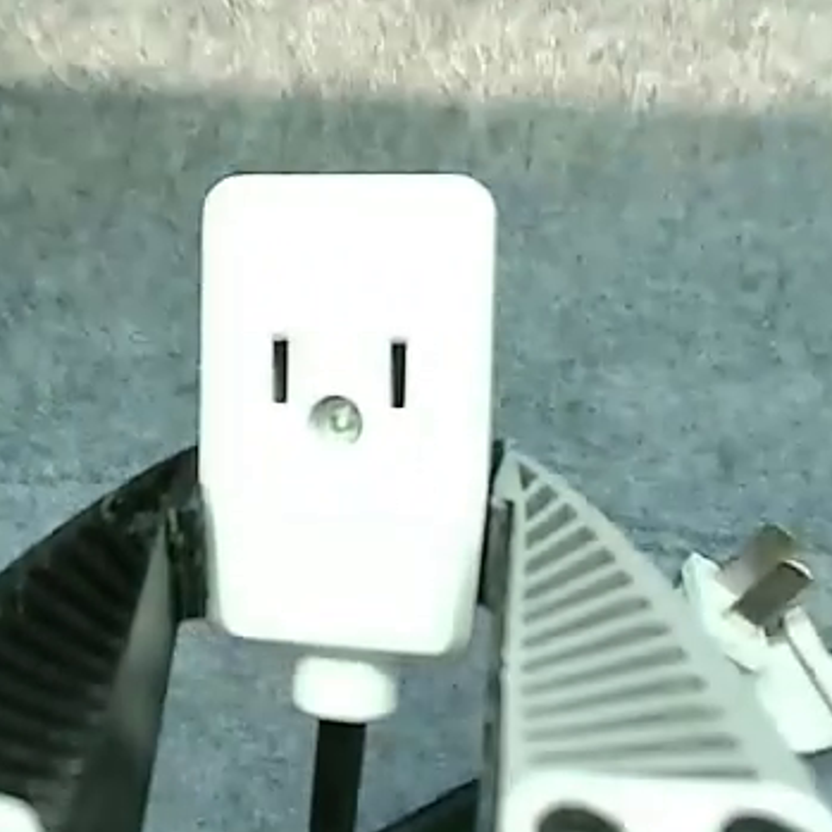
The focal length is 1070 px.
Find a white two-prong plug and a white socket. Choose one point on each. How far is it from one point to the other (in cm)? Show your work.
White two-prong plug: at (797, 642), depth ≈ 18.6 cm
White socket: at (346, 332), depth ≈ 11.9 cm
Gap in the image plane ≈ 9.8 cm
Depth gap = 18.6 - 11.9 = 6.7 cm
Straight-line distance = √(gap in the image plane² + depth gap²) = √(9.8² + 6.7²) = 11.9 cm
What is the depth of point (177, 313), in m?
0.228
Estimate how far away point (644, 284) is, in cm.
19.9
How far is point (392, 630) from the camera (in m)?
0.115
